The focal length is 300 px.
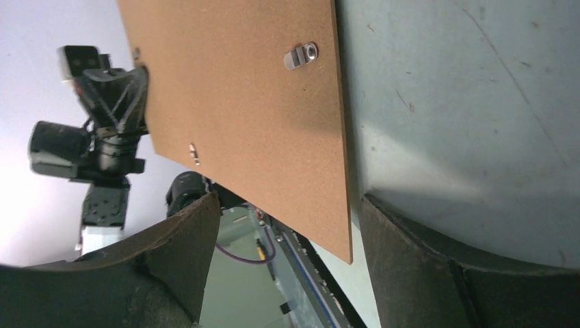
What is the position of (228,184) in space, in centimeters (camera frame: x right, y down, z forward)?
(-5.5, 1.8, 25.7)

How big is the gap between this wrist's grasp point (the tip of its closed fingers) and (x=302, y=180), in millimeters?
24

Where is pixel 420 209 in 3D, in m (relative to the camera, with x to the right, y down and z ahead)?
(0.048, 0.017, 0.111)

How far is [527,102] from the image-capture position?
0.203 ft

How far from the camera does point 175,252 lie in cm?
9.1

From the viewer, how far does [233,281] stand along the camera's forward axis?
878mm

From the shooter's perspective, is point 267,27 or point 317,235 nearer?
point 267,27

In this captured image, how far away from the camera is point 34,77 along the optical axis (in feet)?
1.968

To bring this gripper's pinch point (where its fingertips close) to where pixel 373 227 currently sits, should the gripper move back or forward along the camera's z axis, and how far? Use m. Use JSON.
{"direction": "back", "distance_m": 0.026}

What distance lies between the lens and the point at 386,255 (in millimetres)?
107

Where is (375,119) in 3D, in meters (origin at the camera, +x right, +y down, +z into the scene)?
(0.033, -0.018, 0.117)

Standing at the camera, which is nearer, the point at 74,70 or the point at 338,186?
the point at 338,186

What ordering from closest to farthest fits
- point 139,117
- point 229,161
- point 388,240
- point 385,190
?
1. point 388,240
2. point 385,190
3. point 229,161
4. point 139,117

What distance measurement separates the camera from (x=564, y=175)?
60 millimetres

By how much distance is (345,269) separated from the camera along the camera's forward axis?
0.228 meters

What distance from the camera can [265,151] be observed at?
7.48 inches

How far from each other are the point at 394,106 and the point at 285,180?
0.096m

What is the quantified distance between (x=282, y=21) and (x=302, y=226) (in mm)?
121

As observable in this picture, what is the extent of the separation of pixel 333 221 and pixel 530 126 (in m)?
0.112

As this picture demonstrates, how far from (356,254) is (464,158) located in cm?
12.4

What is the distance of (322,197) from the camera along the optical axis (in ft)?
0.533

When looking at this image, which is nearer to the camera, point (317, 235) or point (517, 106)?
point (517, 106)

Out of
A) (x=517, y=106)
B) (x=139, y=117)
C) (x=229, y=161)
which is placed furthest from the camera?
(x=139, y=117)

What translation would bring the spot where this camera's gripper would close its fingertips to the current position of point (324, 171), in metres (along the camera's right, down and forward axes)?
(0.018, -0.013, 0.002)

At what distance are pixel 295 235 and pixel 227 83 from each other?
0.733ft

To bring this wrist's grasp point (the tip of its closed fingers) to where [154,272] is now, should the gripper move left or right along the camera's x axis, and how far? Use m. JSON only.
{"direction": "left", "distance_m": 0.035}

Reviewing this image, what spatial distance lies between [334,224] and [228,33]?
0.128 metres
